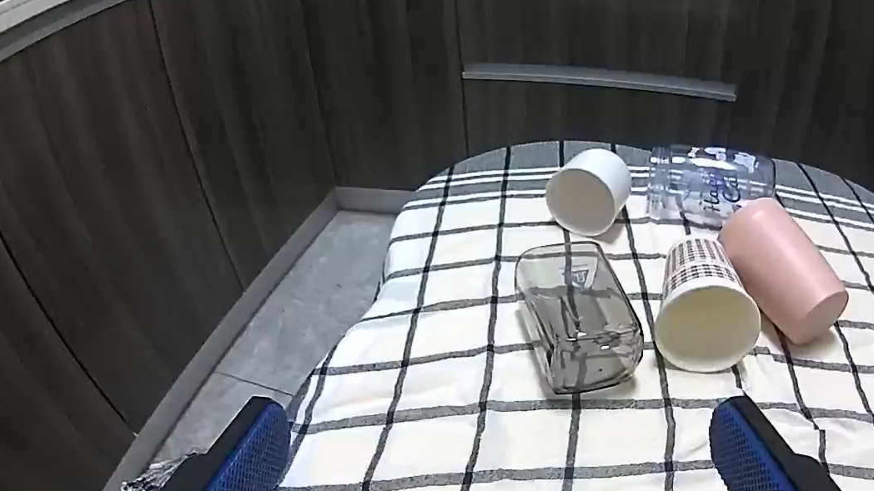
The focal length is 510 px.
Input: Does the white cup at pixel column 586, row 196 come in wider than 35 millimetres?
Output: yes
Input: left or right: which way does the pink cup at pixel column 776, row 259 go to reach the white cup at pixel column 586, row 196?
Output: left
